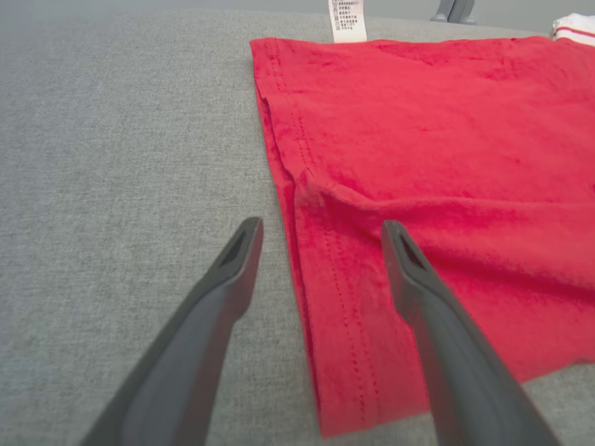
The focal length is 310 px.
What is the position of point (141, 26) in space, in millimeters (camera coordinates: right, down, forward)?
(-128, -162, 245)

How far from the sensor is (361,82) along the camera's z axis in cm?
19.5

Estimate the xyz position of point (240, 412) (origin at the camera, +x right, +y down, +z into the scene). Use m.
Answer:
(-0.019, 0.064, 0.104)

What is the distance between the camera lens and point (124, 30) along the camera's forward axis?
0.789 feet

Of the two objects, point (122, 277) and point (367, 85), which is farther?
point (367, 85)

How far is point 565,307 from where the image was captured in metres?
0.118

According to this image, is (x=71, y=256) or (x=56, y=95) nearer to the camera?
(x=71, y=256)

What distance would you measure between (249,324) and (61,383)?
6.6cm

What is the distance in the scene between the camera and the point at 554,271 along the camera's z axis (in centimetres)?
11.8

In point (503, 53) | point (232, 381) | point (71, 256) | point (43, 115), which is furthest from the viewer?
point (503, 53)

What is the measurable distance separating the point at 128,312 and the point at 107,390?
0.088 ft

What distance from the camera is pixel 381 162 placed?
0.158 m

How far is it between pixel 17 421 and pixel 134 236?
2.88 inches

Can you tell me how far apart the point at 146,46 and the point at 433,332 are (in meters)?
0.265

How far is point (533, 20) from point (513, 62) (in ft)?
2.037

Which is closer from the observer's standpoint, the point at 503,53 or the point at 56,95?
the point at 56,95

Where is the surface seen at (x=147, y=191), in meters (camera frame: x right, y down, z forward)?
(-0.072, -0.015, 0.148)

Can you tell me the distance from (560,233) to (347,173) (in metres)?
0.102

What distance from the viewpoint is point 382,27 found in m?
0.260

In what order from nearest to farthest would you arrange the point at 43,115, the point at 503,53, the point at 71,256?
the point at 71,256
the point at 43,115
the point at 503,53

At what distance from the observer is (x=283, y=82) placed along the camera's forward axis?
0.190 m

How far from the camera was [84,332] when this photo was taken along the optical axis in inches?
4.54

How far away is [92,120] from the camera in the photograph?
17.6cm
